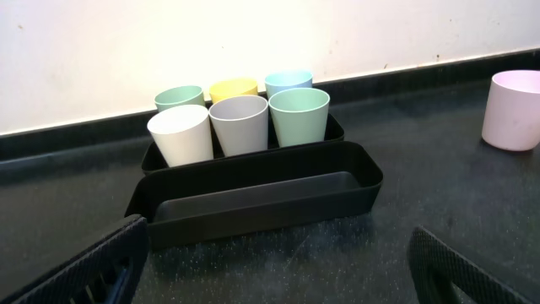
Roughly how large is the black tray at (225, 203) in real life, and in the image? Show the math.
Physical span ≈ 26.4 cm
Edges: (125, 214), (381, 170)
Span in the image = √((381 − 125)² + (214 − 170)²) = 260 px
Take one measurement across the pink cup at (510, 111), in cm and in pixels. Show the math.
Physical span ≈ 10.4 cm
Edges: (510, 71), (510, 149)
Span in the image = 149 − 71 = 78 px
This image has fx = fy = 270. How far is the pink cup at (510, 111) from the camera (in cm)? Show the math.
Distance = focal length × physical span ÷ span in the image = 270 × 10.4 ÷ 78 = 36.0 cm
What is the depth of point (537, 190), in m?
0.29
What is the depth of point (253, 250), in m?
0.27
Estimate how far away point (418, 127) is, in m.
0.42
